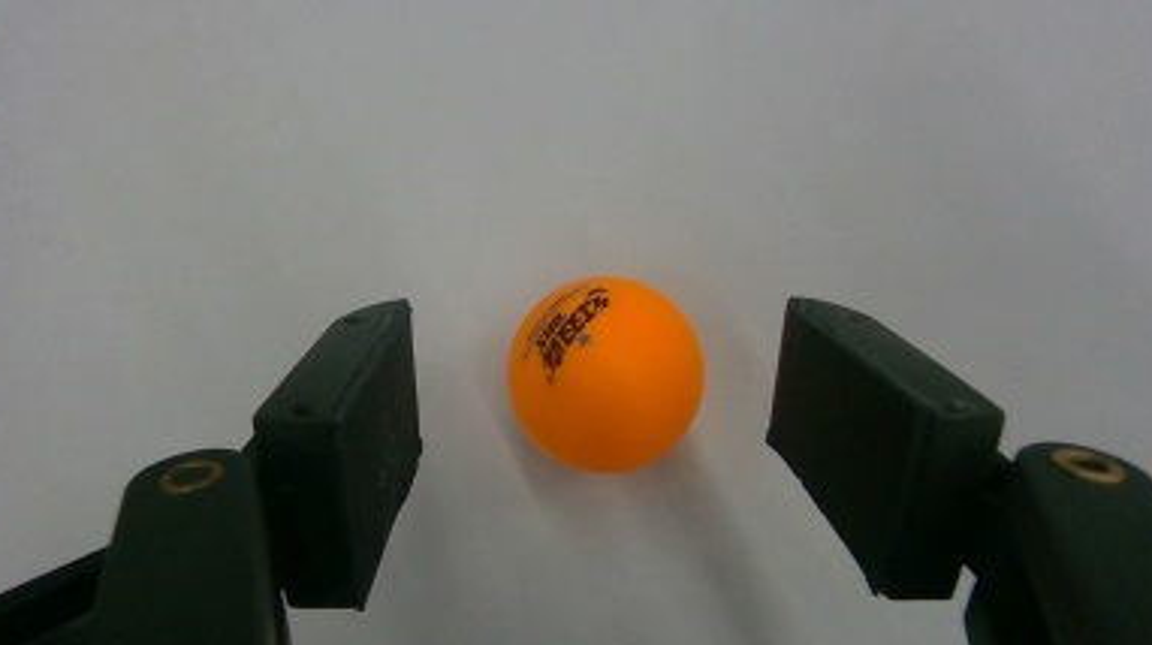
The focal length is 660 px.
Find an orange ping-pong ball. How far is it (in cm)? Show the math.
Location: (604, 372)
Opposite edges: (508, 375), (704, 375)
Apparent size = 704 - 508 = 196 px
Real size ~ 3.9 cm
Depth = focal length * real size / apparent size = 660 * 3.9 / 196 = 13.1 cm
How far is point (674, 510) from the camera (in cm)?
15.2
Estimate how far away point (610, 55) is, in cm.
17.5
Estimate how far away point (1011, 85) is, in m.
0.17
